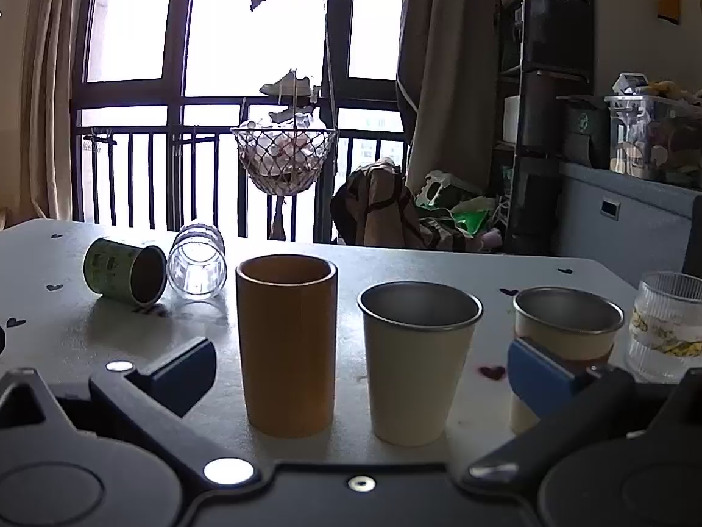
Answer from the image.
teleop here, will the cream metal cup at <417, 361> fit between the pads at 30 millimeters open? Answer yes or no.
no
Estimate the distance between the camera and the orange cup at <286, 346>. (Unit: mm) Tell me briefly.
That's 274 millimeters.
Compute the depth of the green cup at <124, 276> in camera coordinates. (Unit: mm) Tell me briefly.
It's 445 millimeters away.
